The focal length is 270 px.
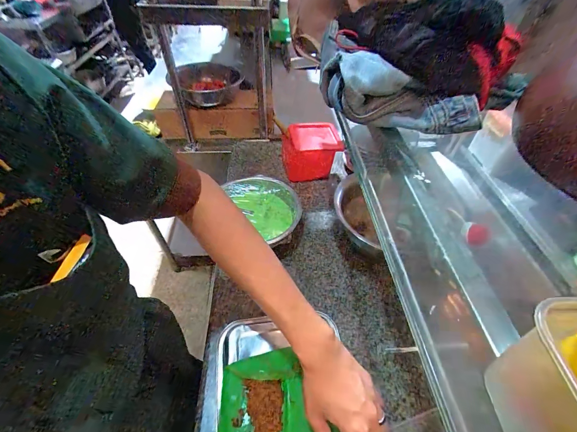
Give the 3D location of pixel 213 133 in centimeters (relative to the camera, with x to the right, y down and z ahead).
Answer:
(-25.6, -28.5, 92.7)

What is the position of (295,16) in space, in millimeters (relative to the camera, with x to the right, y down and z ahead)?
(15, -410, 556)

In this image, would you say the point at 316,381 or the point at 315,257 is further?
the point at 315,257

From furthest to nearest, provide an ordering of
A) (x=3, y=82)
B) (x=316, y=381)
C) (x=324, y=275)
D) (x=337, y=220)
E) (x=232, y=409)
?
1. (x=337, y=220)
2. (x=324, y=275)
3. (x=232, y=409)
4. (x=316, y=381)
5. (x=3, y=82)

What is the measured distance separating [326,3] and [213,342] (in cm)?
62.8

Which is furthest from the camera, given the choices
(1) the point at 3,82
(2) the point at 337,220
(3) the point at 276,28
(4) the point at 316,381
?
(3) the point at 276,28

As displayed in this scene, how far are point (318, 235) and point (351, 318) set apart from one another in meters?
0.199

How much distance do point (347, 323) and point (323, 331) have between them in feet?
0.623

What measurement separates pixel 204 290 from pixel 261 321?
1.151 metres

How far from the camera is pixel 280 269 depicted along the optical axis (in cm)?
33.2

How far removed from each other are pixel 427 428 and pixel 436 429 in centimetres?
1.2

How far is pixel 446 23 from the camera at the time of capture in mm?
349

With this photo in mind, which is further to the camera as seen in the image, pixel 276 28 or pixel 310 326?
pixel 276 28

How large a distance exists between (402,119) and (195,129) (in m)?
0.768

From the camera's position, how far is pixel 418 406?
0.406m

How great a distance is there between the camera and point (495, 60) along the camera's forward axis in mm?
339

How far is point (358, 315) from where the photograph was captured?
0.500 metres

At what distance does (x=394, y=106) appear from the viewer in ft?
1.128

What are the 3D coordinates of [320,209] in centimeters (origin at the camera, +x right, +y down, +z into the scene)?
(7.9, -1.6, 67.8)

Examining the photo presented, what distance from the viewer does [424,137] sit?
1.181 ft

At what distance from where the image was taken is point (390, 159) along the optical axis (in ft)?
1.337

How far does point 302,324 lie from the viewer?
319mm

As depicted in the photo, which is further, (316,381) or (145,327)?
(145,327)
